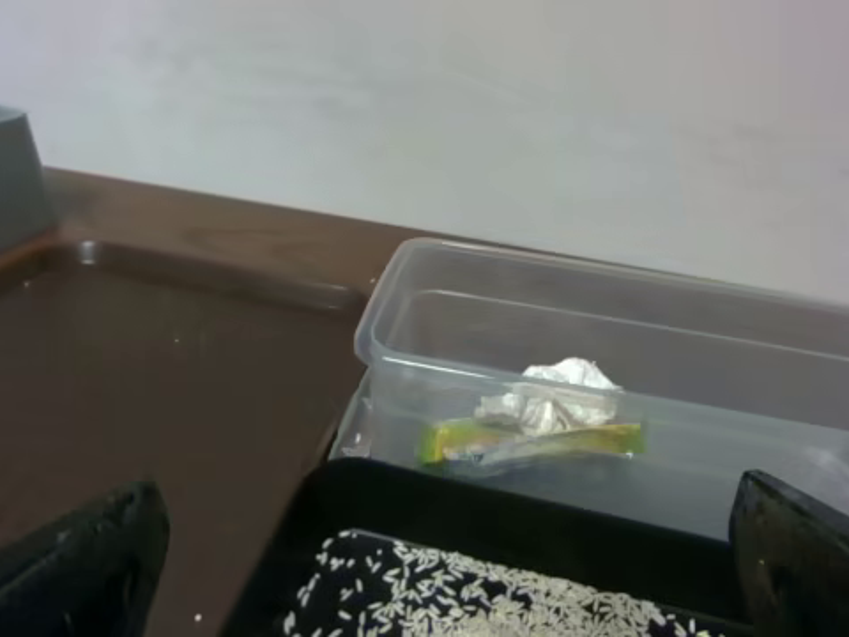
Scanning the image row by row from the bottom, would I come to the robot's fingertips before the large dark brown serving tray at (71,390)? Yes.
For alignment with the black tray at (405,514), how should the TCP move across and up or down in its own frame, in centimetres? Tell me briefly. It's 1.5 cm to the left and 12.3 cm down.
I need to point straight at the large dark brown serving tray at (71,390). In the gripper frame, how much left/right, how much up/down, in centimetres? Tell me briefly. Shift 22.4 cm to the left and 11.4 cm down.
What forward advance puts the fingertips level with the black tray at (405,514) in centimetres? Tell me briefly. Roughly 13.2 cm.
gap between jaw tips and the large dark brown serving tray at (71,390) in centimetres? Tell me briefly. I'd put it at 33.7 cm.
